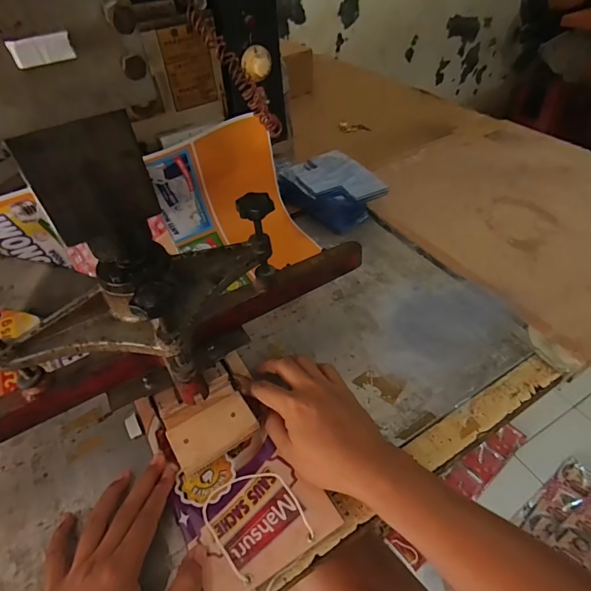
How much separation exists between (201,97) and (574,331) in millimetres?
552

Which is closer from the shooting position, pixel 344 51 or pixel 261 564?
pixel 261 564

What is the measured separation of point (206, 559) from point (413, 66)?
7.855ft

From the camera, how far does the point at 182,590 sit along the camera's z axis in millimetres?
303

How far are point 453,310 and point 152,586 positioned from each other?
16.72 inches

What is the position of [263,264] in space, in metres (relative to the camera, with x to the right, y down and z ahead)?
(-0.035, -0.033, 0.428)

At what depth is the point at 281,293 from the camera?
0.448m

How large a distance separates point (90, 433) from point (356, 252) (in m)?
0.363

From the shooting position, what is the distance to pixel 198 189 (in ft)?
1.990

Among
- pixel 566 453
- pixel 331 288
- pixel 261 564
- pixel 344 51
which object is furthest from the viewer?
pixel 344 51

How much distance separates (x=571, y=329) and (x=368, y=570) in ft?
1.194

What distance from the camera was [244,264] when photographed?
0.393m

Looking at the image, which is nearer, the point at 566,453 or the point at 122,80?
the point at 122,80

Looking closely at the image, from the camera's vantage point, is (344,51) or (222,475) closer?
(222,475)

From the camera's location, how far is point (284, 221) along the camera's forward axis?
0.677m

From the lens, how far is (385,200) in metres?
0.703

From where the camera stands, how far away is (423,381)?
443mm

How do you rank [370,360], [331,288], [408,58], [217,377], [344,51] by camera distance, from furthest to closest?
[408,58]
[344,51]
[331,288]
[370,360]
[217,377]

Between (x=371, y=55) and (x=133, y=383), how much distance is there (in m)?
2.073

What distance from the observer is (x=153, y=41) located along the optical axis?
46.0cm

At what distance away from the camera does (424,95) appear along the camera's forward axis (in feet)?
3.366

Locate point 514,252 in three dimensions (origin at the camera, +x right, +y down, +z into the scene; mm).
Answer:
(316, -63, 578)

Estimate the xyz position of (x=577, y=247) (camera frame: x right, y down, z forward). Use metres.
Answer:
(0.400, -0.068, 0.569)
